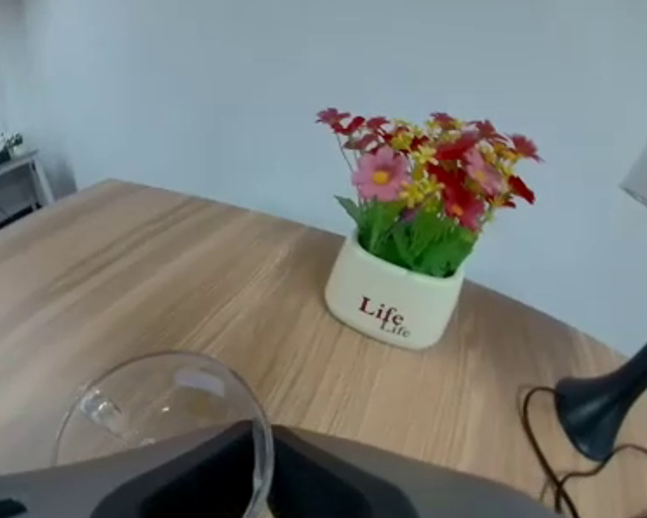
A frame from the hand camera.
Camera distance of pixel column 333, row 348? Pixel column 333, row 348 appears at a camera distance of 23.4 cm.
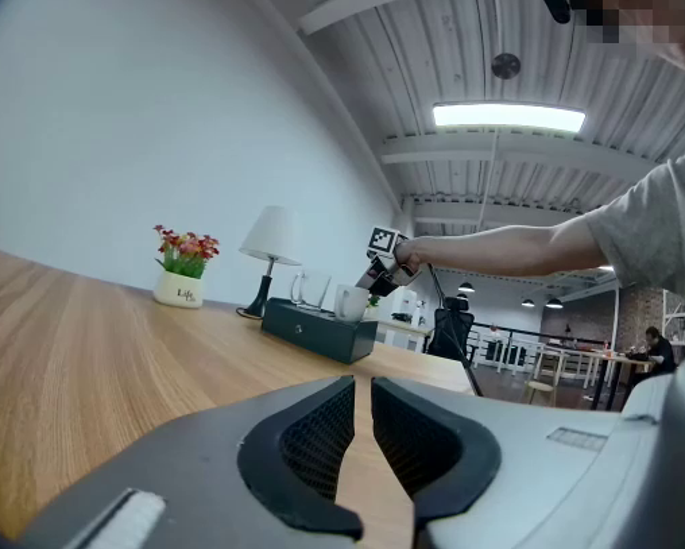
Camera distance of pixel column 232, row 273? Pixel column 232, row 273 appears at a camera distance of 117.4 cm.
